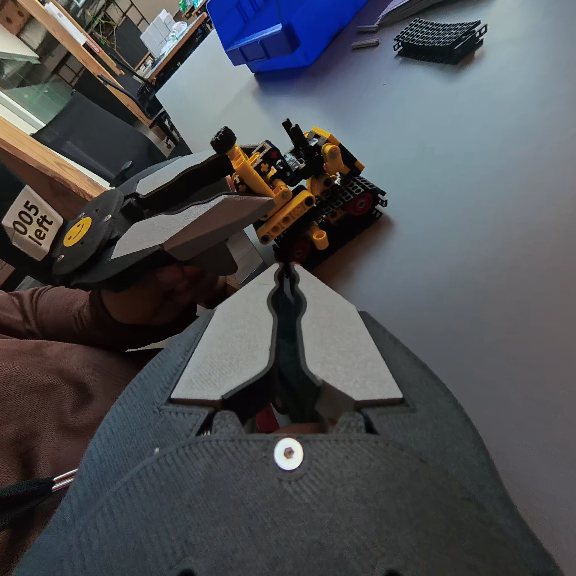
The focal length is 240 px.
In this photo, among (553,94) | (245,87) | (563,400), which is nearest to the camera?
(563,400)

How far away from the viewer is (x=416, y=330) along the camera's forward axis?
0.110 metres

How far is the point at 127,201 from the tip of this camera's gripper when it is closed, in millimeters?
122

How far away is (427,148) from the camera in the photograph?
0.500 feet

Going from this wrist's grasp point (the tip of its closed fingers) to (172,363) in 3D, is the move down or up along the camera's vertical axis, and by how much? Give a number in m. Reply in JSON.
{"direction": "down", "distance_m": 0.037}

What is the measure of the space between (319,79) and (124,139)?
179.7 cm

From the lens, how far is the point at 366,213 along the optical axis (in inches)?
5.77

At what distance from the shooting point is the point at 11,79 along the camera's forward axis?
13.572 feet

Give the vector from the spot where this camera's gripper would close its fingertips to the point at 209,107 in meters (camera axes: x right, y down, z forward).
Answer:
(-0.165, -0.366, 0.357)

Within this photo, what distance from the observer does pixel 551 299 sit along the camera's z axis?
0.090m

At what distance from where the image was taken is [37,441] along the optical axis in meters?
0.177

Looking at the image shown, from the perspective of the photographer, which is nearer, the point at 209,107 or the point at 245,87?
the point at 245,87

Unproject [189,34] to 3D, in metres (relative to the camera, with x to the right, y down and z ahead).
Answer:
(-0.859, -2.206, 2.107)

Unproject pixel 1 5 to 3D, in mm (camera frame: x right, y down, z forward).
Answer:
(-5401, -5327, 4563)

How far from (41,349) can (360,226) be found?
0.316m

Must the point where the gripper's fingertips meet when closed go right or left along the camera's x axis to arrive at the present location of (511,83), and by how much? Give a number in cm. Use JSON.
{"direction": "right", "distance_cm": 13.1}

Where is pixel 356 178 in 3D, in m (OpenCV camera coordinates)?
(0.040, -0.064, 0.142)

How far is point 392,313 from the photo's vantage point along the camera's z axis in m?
0.119

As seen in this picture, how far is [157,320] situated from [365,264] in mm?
193

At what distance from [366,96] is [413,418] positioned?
0.851 feet

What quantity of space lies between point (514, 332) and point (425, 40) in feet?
0.756

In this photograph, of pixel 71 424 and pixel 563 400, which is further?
pixel 71 424

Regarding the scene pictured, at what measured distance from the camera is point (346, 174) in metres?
0.142

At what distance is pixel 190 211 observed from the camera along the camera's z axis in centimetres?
13.3

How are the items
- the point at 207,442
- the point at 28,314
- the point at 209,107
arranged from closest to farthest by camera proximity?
the point at 207,442, the point at 28,314, the point at 209,107

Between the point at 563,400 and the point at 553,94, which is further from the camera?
the point at 553,94

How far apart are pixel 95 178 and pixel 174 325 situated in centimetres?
429.7
